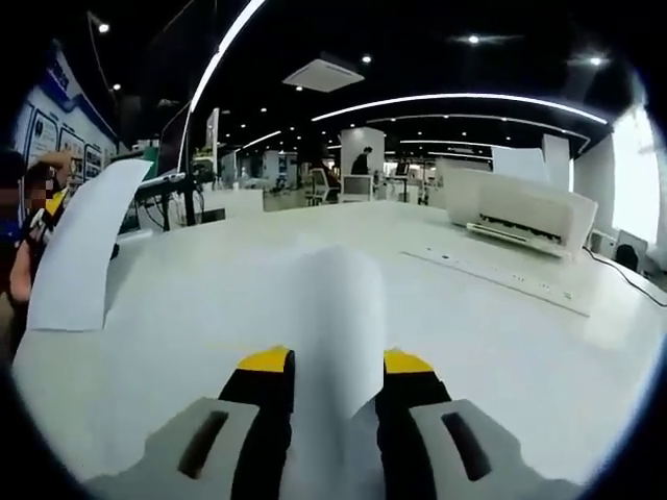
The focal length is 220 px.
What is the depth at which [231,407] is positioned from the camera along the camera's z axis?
5.2 cm

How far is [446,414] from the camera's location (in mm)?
48

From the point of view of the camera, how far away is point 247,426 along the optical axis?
46mm

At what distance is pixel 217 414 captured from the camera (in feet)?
0.155

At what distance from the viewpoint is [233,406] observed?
53 millimetres
